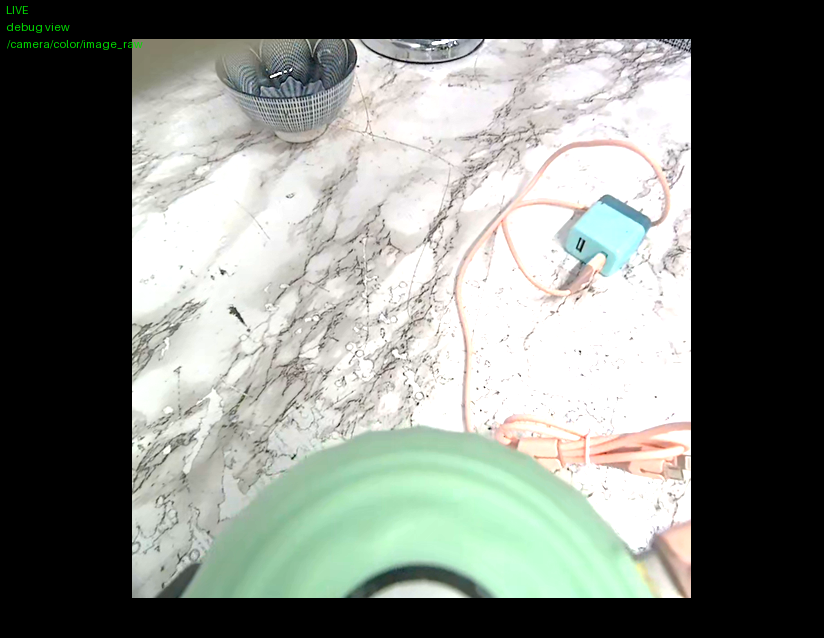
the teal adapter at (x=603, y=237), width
4.4 centimeters
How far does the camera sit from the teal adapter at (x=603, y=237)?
31.4 centimeters
